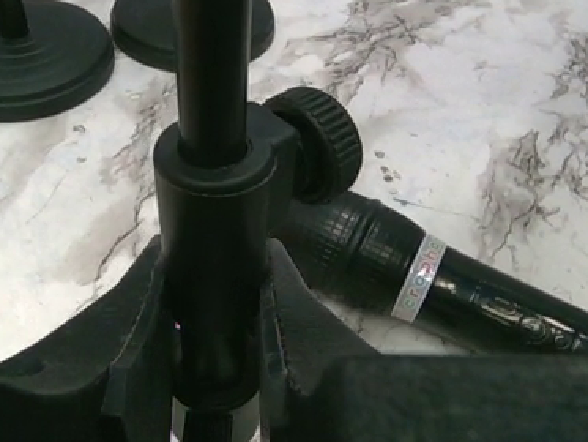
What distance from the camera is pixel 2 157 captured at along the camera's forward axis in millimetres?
312

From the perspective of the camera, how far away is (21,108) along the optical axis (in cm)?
32.5

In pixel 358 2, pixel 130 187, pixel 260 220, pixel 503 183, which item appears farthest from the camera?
pixel 358 2

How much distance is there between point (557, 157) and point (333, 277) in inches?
7.15

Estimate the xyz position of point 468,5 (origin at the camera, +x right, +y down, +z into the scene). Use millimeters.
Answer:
(134, -165, 472)

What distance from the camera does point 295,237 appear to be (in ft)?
0.844

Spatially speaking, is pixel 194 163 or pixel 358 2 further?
pixel 358 2

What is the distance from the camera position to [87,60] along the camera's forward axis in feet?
1.147

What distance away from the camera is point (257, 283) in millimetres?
120

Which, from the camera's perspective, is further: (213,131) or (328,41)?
(328,41)

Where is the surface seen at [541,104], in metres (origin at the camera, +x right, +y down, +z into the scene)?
(0.155, -0.073, 0.395)

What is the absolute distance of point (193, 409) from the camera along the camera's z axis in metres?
0.131

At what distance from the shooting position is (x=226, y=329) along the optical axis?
123mm

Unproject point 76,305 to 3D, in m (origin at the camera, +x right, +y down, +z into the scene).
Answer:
(-0.093, 0.036, 0.261)

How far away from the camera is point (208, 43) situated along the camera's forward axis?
8.5 centimetres

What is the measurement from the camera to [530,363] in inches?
1.45

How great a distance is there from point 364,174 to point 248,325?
21.9 centimetres

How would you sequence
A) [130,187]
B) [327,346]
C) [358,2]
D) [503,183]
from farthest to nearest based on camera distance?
1. [358,2]
2. [503,183]
3. [130,187]
4. [327,346]

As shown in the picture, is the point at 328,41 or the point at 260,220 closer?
the point at 260,220

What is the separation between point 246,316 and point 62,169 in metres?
0.222

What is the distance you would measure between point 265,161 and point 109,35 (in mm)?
313

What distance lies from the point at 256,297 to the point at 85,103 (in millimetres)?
265

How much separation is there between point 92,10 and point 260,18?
12.0cm
